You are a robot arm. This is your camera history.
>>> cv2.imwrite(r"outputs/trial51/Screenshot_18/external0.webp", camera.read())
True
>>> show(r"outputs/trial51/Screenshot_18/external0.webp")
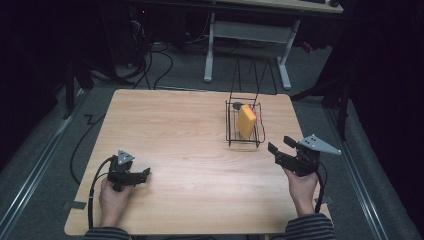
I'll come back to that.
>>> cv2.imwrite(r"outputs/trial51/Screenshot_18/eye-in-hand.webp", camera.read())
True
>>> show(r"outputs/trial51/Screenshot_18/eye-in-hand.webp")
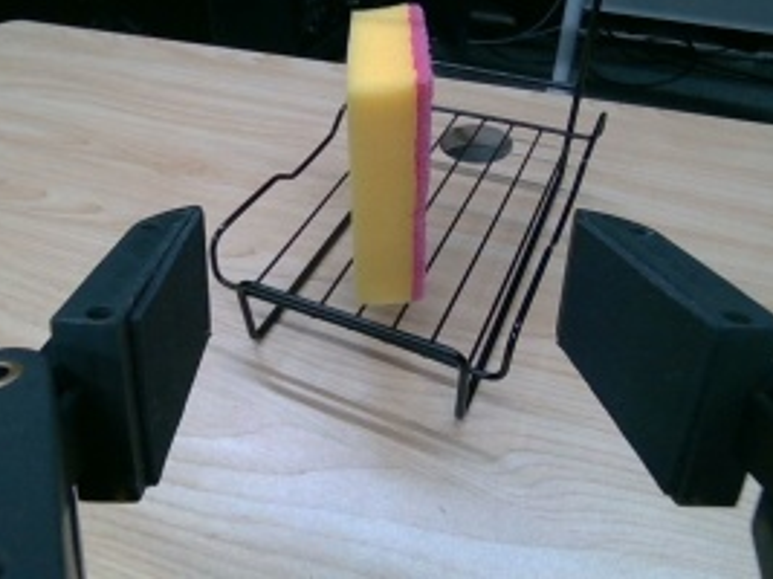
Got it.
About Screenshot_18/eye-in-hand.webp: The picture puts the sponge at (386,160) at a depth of 23.0 cm.
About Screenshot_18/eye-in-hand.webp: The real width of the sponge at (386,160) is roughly 2.9 cm.
